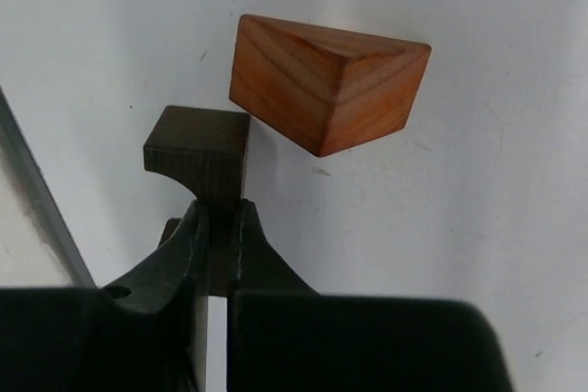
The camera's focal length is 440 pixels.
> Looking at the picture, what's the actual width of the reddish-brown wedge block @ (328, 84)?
3.7 centimetres
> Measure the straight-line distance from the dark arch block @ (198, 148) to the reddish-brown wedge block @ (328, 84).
4.1 centimetres
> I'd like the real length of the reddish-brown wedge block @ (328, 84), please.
5.9 centimetres
